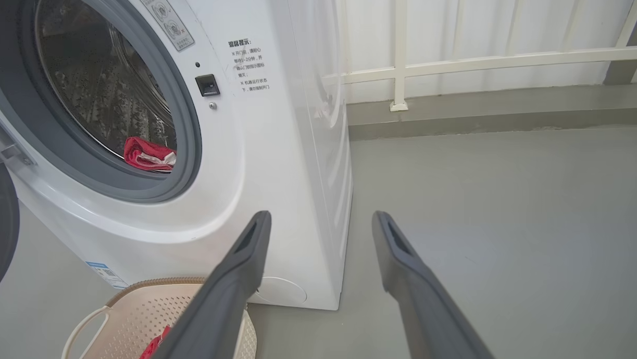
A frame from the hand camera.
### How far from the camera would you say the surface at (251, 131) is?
around 0.271 m

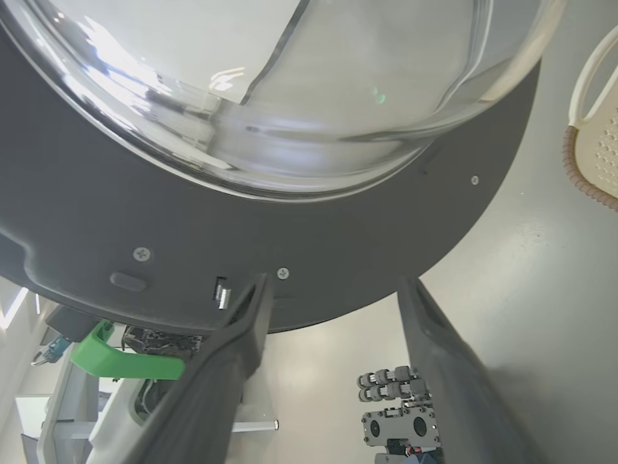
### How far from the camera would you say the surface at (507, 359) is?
around 0.423 m

